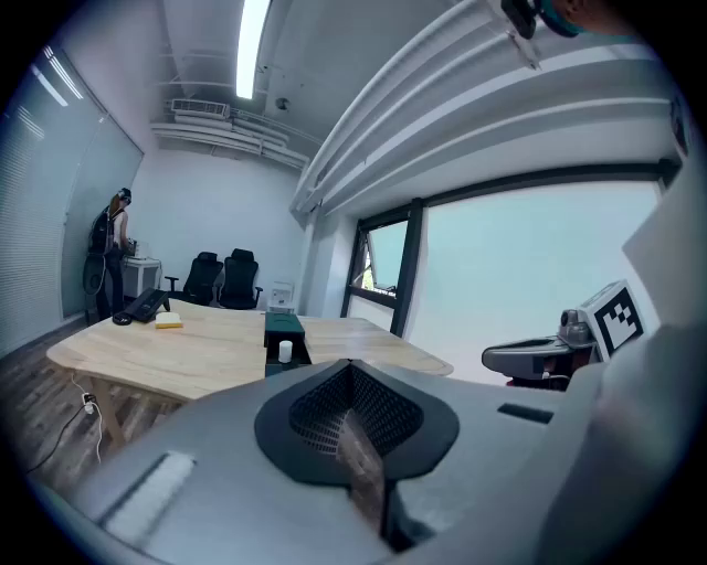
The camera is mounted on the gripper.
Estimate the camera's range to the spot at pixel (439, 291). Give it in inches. It's about 45.1 inches away.
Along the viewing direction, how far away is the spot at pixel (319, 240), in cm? Around 264.6 centimeters.
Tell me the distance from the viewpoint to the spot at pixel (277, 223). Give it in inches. Roughly 103.6 inches.
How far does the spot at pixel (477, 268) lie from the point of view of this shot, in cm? About 91.8 centimeters from the camera.
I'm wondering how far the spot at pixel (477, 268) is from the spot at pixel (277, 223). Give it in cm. Roughly 283.3 centimeters.
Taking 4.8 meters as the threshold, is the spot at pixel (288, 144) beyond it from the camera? No
